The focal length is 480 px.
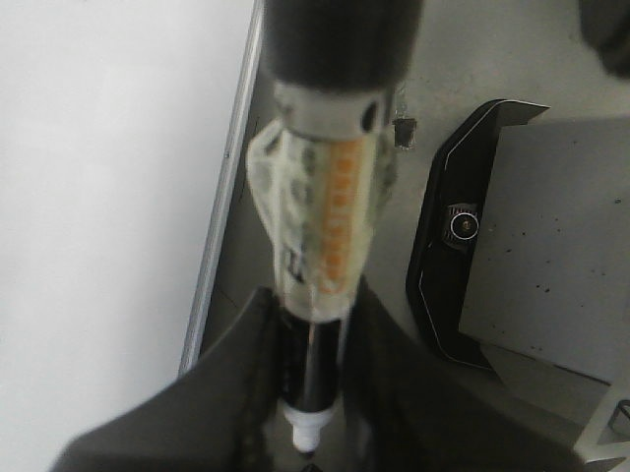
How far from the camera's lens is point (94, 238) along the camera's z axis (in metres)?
0.339

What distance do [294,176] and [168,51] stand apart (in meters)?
0.321

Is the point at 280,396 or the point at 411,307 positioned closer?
the point at 280,396

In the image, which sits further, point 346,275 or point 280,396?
point 280,396

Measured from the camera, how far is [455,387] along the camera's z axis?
3.10 inches

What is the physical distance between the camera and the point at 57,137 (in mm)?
307

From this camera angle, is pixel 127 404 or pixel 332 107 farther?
pixel 127 404

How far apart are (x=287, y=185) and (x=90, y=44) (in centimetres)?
29.0

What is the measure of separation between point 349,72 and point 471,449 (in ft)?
0.169

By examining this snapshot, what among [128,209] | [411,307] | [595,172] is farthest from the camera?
[411,307]

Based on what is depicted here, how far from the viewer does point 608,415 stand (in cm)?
44.6

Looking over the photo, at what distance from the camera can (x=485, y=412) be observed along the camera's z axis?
0.235 feet

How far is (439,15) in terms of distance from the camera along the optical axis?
3.299 ft

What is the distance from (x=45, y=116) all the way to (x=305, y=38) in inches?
11.40

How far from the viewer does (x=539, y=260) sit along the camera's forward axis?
64.7cm

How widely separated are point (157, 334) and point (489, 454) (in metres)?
0.375

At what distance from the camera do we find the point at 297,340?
107 millimetres

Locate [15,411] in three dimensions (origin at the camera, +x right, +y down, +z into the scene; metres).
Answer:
(-0.194, 0.126, 0.315)

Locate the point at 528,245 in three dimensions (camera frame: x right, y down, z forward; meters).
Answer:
(0.295, 0.041, 0.679)

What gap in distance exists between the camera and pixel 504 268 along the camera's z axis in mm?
725

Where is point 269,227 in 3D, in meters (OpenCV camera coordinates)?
(-0.009, 0.002, 0.094)

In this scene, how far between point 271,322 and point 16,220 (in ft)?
0.849

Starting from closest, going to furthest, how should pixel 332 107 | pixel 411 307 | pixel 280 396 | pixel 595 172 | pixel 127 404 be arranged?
pixel 332 107
pixel 280 396
pixel 127 404
pixel 595 172
pixel 411 307
